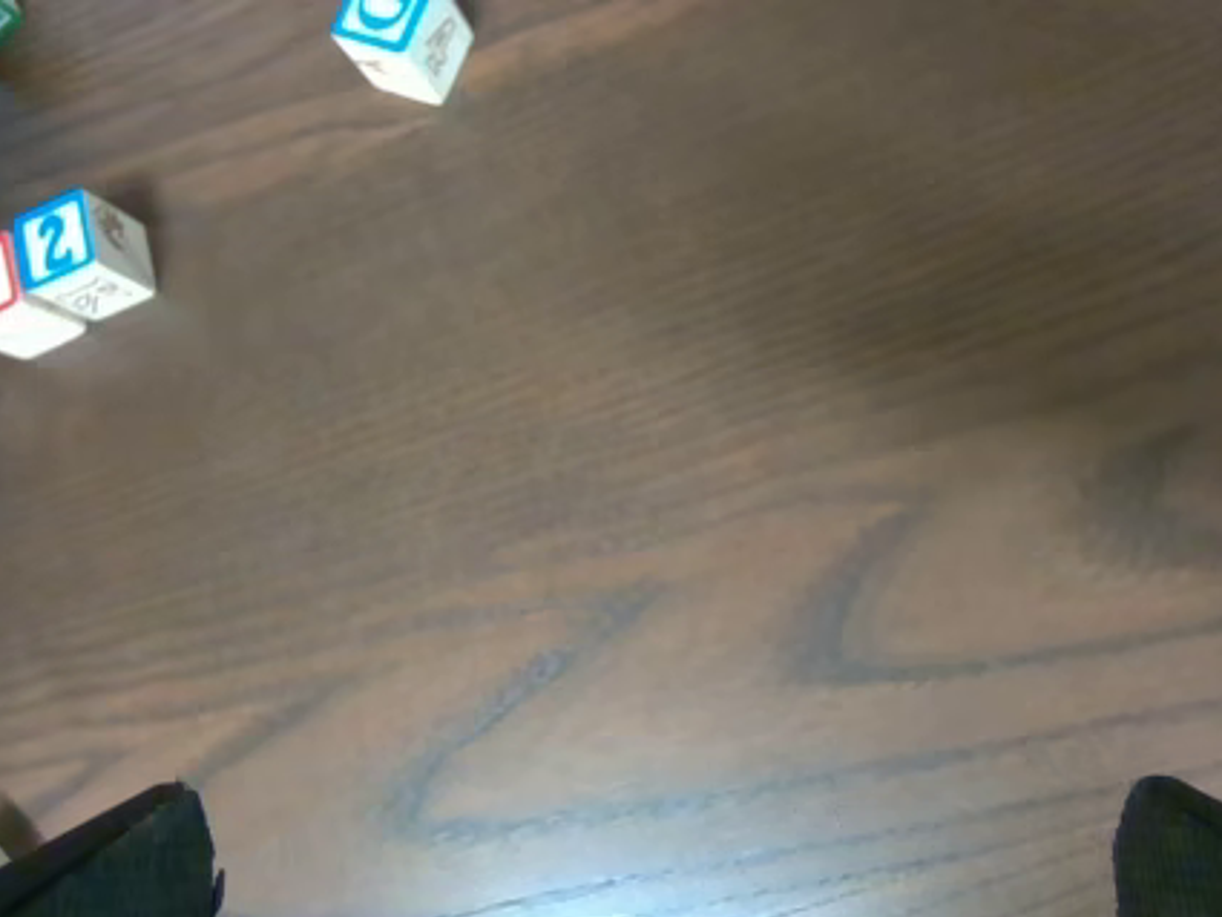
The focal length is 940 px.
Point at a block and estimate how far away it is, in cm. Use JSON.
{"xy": [79, 240], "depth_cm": 30.9}
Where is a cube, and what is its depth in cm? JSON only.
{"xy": [4, 320], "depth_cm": 31.8}
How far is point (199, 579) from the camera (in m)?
0.318
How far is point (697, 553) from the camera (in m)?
0.283
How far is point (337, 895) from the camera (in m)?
0.292
